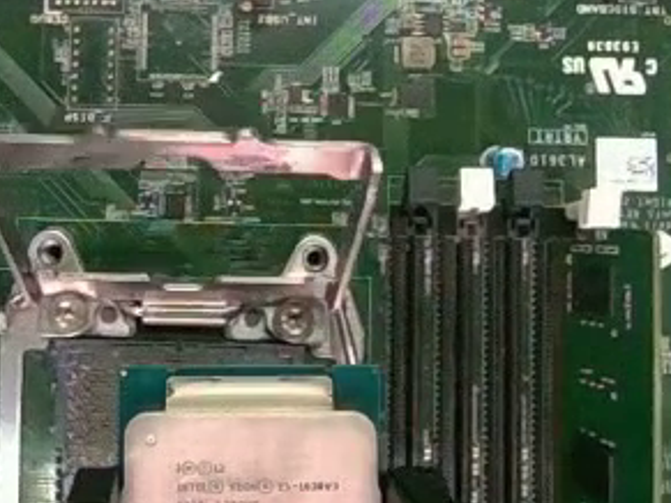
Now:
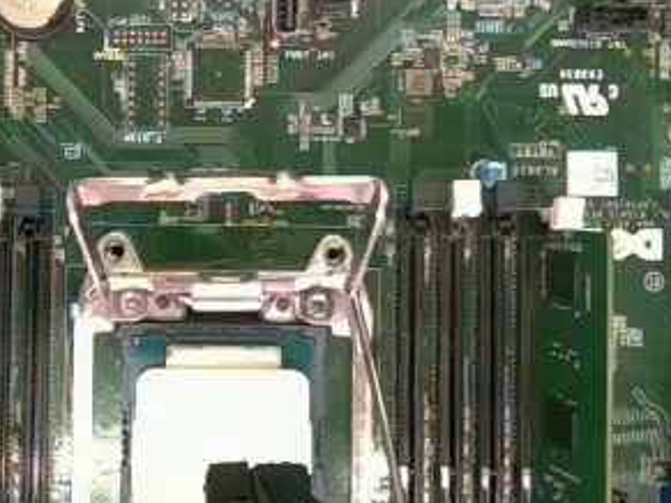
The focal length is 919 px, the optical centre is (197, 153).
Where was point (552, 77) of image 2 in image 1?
[578, 49]
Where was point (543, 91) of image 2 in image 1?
[567, 65]
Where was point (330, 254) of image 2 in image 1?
[311, 259]
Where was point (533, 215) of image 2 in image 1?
[556, 213]
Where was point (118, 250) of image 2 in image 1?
[55, 251]
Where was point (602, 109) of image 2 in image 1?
[639, 88]
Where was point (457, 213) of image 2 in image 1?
[465, 207]
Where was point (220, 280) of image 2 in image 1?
[177, 288]
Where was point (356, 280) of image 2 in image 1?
[341, 289]
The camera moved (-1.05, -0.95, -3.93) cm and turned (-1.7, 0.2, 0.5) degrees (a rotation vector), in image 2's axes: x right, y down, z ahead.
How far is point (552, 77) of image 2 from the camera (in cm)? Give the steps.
Same point in image 1: (578, 49)
Lens distortion: small
Without the rotation = (578, 49) rotated by (1.7, -0.2, -0.5) degrees = (575, 18)
Shift in y = 18 - 77 = -59 px
Pixels from centre = 18 - 153 = -135 px
Depth = (focal length * move down - pixels from centre * move ahead) / shift = (919 * (-0.95) - (-135) * (-3.93)) / (-59) = (-873.05 - 530.55) / (-59) = -1403.6 / (-59) = 23.8 cm
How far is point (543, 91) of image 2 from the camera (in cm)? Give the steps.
Same point in image 1: (567, 65)
Lens distortion: small
Without the rotation = (567, 65) rotated by (1.7, -0.2, -0.5) degrees = (564, 34)
Shift in y = 34 - 91 = -57 px
Pixels from centre = 34 - 153 = -119 px
Depth = (focal length * move down - pixels from centre * move ahead) / shift = (919 * (-0.95) - (-119) * (-3.93)) / (-57) = (-873.05 - 467.67) / (-57) = -1340.72 / (-57) = 23.5 cm
